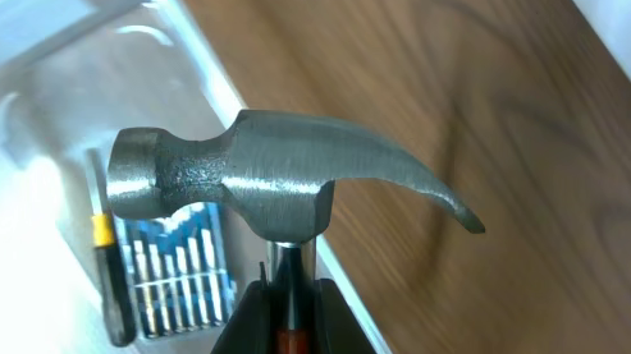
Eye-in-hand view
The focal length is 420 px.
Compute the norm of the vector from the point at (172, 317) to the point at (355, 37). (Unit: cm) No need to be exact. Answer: 26 centimetres
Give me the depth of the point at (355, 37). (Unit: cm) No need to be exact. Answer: 33 centimetres
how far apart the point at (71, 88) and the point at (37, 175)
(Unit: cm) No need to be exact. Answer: 7 centimetres
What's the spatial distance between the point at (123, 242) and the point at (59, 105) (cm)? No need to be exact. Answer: 12 centimetres
